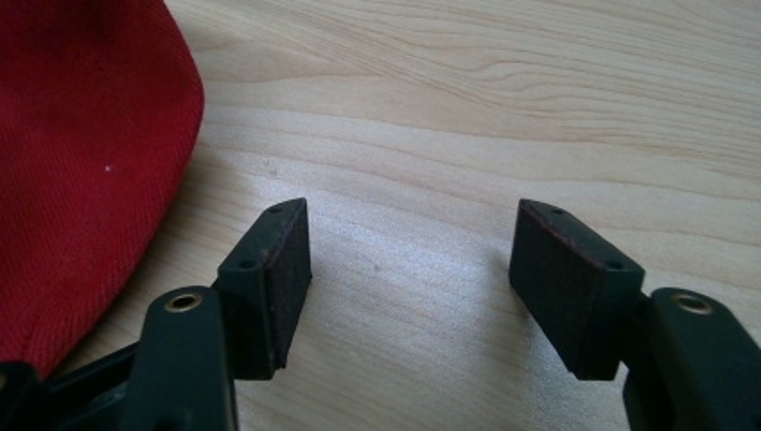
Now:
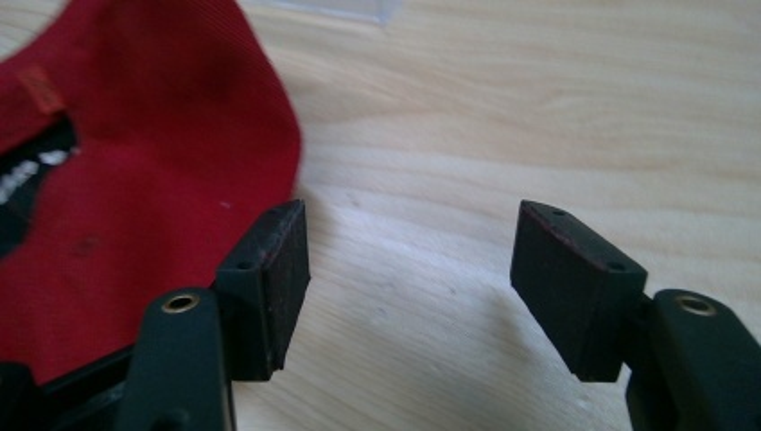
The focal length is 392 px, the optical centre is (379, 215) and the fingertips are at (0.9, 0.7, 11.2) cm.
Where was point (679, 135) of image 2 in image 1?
[611, 108]
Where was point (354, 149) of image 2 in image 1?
[273, 113]
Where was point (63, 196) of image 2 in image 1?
out of view
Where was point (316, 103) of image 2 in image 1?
[233, 60]
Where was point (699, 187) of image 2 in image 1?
[628, 160]
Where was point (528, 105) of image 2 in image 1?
[464, 72]
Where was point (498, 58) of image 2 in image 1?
[435, 22]
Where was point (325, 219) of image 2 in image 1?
[237, 190]
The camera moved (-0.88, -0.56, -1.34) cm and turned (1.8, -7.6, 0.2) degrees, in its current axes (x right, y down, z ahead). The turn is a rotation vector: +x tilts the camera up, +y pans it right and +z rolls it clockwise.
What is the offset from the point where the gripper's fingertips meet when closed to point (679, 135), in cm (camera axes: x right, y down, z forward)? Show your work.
In image 1: (611, 108)
Lens distortion: small
With the camera's turn undone = (611, 108) rotated by (-1.8, 7.6, -0.2) degrees = (685, 111)
Shift in y = 111 - 135 = -24 px
Pixels from centre = 111 - 215 = -104 px
Depth = (focal length * move down - pixels from centre * move ahead) / shift = (392 * (-0.56) - (-104) * (-1.34)) / (-24) = (-219.52 - 139.36) / (-24) = -358.88 / (-24) = 15.0 cm
Right of the camera = (x - centre x) * depth / focal length = (679 - 379) * 15.0 / 392 = 11.5 cm
Down from the camera = (y - centre y) * depth / focal length = (135 - 215) * 15.0 / 392 = -3.1 cm
From the fingertips = (right, down, depth) - fingertips = (11.5, -3.1, 15.0) - (0.9, 0.7, 11.2) = (10.6, -3.8, 3.8) cm
Is that point where the fingertips would close? no
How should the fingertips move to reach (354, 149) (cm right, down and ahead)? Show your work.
In image 1: (273, 113)
Lens distortion: small
With the camera's turn undone = (273, 113) rotated by (-1.8, 7.6, -0.2) degrees = (327, 129)
Shift in x = 327 - 354 = -27 px
Pixels from centre = 327 - 379 = -52 px
Depth = (focal length * move right - pixels from centre * move ahead) / shift = (392 * (-0.88) - (-52) * (-1.34)) / (-27) = (-344.96 - 69.68) / (-27) = -414.64 / (-27) = 15.4 cm
Right of the camera = (x - centre x) * depth / focal length = (354 - 379) * 15.4 / 392 = -1.0 cm
Down from the camera = (y - centre y) * depth / focal length = (149 - 215) * 15.4 / 392 = -2.6 cm
From the fingertips = (right, down, depth) - fingertips = (-1.0, -2.6, 15.4) - (0.9, 0.7, 11.2) = (-1.9, -3.3, 4.2) cm
Is that point where the fingertips would close? no
